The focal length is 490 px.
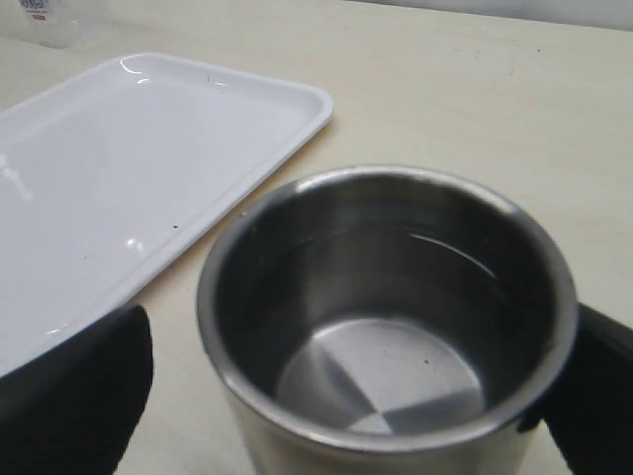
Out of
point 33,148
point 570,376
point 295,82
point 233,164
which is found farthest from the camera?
point 295,82

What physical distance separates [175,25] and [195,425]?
0.403 metres

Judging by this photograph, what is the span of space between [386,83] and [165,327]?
226 millimetres

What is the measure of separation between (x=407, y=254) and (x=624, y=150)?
0.641 feet

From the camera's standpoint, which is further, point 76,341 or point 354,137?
point 354,137

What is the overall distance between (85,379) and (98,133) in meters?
0.253

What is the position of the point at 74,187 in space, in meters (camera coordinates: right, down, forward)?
(-0.132, -0.017, 0.269)

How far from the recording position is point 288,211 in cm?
11.7

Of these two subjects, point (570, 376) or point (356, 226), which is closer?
point (570, 376)

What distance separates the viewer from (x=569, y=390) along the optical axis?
0.325 feet

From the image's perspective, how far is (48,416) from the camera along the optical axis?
8.1 cm

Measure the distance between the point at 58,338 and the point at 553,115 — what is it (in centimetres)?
27.9

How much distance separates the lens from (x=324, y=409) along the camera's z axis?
0.127 m

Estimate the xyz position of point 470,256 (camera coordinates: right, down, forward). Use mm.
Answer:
(36, 9, 115)

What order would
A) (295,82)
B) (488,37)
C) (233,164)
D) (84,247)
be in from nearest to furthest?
1. (84,247)
2. (233,164)
3. (295,82)
4. (488,37)

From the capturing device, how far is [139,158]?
0.941ft

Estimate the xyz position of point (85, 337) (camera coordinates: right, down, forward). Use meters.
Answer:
(-0.046, 0.024, 0.099)

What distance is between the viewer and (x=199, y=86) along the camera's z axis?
350mm

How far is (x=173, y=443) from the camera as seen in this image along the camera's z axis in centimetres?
15.8

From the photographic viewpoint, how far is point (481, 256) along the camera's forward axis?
111 millimetres

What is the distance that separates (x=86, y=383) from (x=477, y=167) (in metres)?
0.216

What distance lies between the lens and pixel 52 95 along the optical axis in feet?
1.097

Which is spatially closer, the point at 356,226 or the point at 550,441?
the point at 356,226
